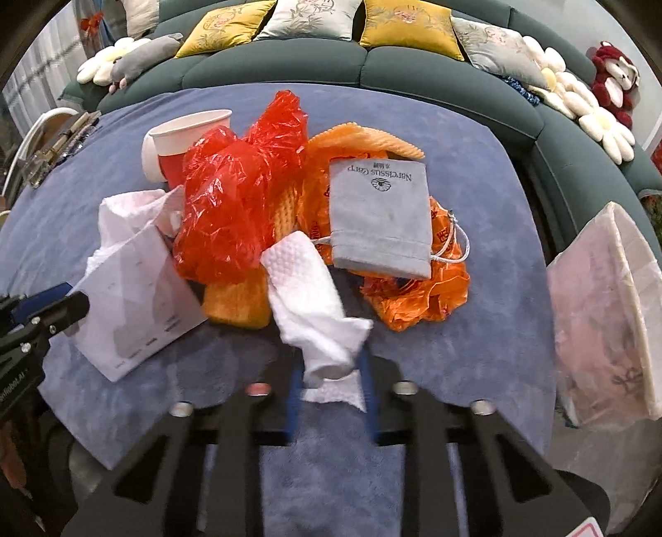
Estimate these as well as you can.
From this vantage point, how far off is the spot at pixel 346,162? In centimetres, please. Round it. Depth: 18 cm.
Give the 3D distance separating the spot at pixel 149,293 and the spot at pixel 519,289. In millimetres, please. The distance is about 296 mm.
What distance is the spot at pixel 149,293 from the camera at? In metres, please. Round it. Around 0.13 m.
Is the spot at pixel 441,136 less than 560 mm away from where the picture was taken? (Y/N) Y
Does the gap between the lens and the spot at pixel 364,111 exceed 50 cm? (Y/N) N
